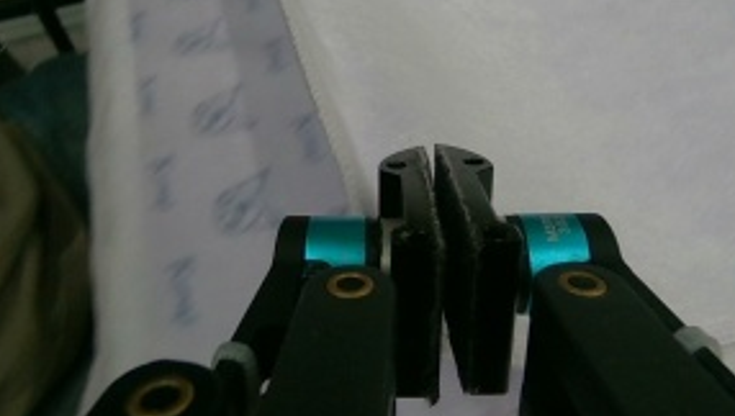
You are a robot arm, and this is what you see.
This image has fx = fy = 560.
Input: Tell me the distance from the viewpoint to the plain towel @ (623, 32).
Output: About 9.8 inches.
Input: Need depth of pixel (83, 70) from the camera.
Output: About 15.5 inches.
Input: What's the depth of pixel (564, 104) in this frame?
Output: About 8.9 inches.
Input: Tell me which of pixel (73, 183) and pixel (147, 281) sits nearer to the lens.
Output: Pixel (147, 281).
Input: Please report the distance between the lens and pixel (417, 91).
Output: About 8.8 inches.
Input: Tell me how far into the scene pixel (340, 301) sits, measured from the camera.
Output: About 2.7 inches.
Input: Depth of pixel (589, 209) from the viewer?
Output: About 7.8 inches.
